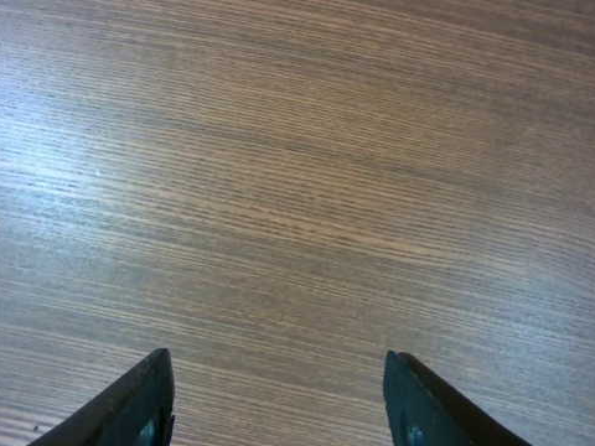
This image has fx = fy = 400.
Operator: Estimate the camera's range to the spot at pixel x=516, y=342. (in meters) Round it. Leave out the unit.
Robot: 0.24
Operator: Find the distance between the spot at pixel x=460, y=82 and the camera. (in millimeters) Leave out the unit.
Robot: 249
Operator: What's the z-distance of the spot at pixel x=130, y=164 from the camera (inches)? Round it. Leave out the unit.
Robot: 9
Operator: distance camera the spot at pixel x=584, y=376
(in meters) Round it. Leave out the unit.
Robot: 0.24
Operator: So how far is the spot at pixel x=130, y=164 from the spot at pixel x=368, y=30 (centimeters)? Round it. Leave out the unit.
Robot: 17
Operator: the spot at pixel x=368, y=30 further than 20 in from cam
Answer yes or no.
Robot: No.
